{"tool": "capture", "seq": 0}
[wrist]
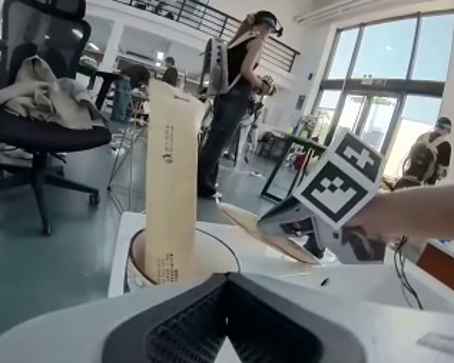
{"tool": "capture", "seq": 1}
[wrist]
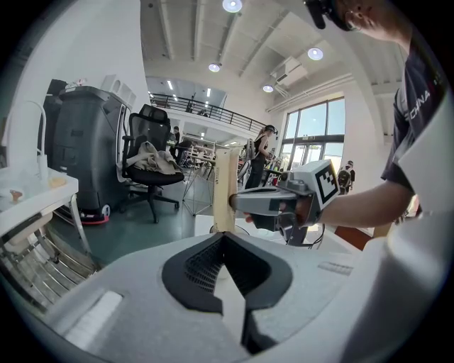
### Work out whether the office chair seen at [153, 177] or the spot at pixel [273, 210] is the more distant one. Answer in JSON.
{"estimate": "office chair seen at [153, 177]"}

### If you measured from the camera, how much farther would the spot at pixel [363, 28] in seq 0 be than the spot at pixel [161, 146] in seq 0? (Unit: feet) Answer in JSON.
{"estimate_ft": 12.8}

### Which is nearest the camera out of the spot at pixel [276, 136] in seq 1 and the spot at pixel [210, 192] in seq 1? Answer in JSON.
{"estimate": "spot at pixel [210, 192] in seq 1"}

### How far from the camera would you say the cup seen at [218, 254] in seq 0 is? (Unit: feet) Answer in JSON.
{"estimate_ft": 0.5}

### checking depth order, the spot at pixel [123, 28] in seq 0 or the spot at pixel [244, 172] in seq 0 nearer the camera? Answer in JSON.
{"estimate": "spot at pixel [244, 172] in seq 0"}

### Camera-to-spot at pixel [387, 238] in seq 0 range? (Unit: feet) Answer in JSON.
{"estimate_ft": 0.7}

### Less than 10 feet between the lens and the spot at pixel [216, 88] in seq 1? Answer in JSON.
{"estimate": false}

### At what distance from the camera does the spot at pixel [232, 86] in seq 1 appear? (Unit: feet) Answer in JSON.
{"estimate_ft": 15.4}

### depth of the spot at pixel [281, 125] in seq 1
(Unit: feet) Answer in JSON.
{"estimate_ft": 15.9}

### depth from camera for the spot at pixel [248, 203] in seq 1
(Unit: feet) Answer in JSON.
{"estimate_ft": 0.5}

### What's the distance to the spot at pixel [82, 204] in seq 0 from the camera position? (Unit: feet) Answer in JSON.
{"estimate_ft": 3.5}

